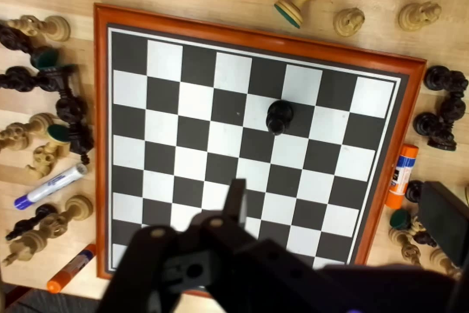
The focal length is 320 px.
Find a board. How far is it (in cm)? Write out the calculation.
Position in the image: (193, 161)
Edges: (97, 140), (402, 137)
Apparent size = √((402 - 97)² + (140 - 137)²) = 305 px
True size ≈ 37.8 cm
Depth = focal length × true size / apparent size = 320 × 37.8 / 305 = 39.7 cm
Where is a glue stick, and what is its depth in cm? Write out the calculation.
Position in the image: (401, 175)
Edges: (391, 208), (411, 145)
Apparent size = √((411 - 391)² + (208 - 145)²) = 66 px
True size ≈ 8.3 cm
Depth = focal length × true size / apparent size = 320 × 8.3 / 66 = 40.2 cm
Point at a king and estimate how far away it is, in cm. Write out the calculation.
Position in the image: (280, 116)
Edges: (266, 115), (292, 120)
Apparent size = √((292 - 266)² + (120 - 115)²) = 26 px
True size ≈ 3.0 cm
Depth = focal length × true size / apparent size = 320 × 3.0 / 26 = 36.9 cm
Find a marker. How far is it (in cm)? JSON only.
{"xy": [50, 187], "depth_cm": 43.1}
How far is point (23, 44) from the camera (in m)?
0.374
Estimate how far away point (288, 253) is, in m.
0.091
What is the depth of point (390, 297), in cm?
8.3
